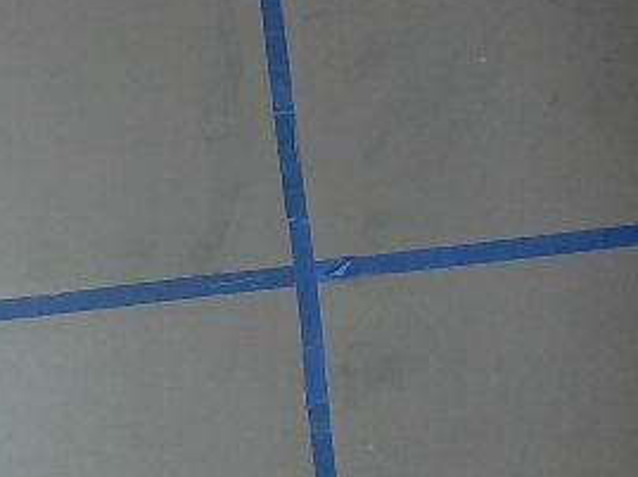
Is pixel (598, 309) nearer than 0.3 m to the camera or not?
No.
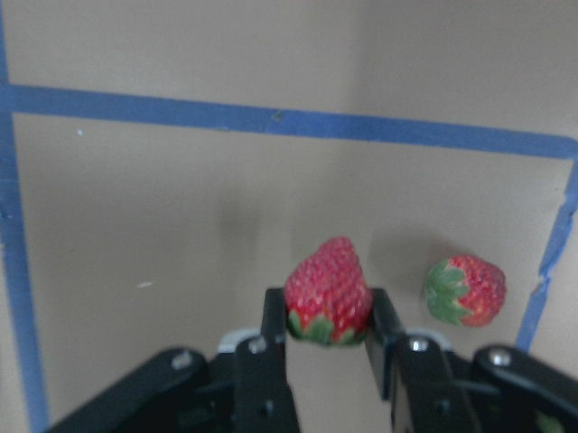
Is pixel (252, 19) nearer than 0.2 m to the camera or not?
Yes.
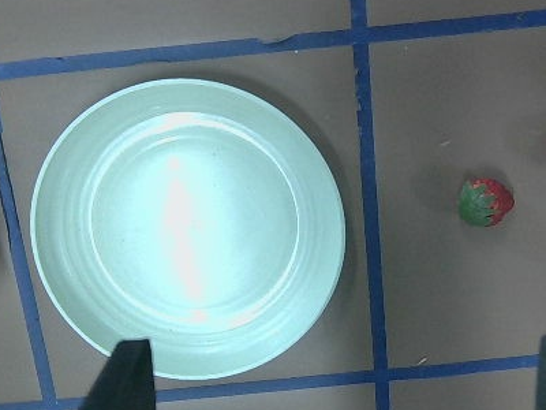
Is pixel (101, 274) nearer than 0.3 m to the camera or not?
No.
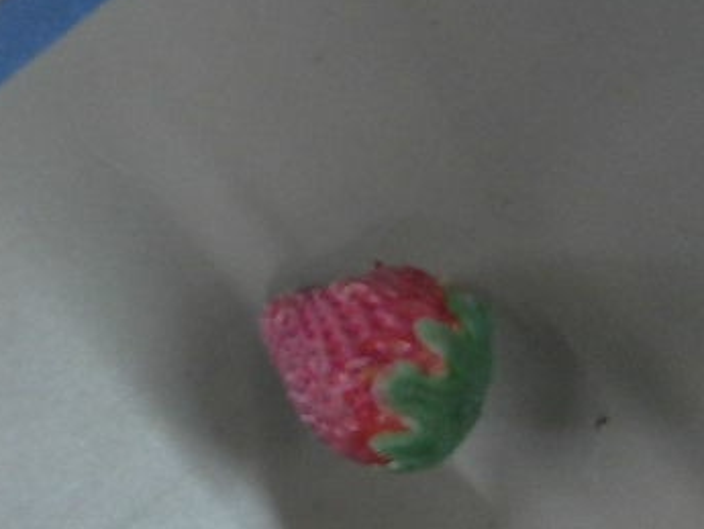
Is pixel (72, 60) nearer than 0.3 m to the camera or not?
Yes.
